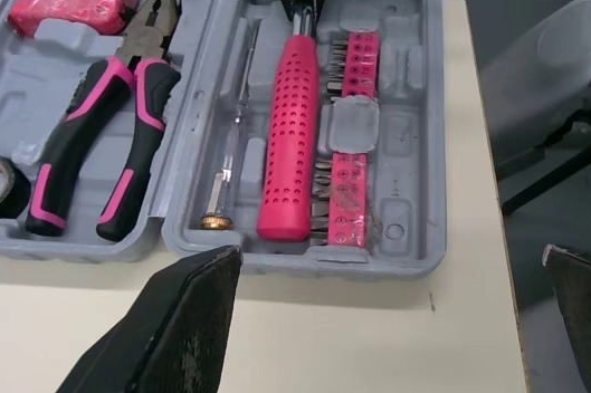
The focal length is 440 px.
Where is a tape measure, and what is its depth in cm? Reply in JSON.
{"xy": [13, 187], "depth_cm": 19.8}
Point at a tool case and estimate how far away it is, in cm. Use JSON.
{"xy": [396, 2], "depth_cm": 26.4}
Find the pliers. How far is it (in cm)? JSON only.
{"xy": [137, 67], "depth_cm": 22.1}
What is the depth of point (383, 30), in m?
0.241
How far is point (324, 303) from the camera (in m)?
0.191
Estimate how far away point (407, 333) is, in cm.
18.6
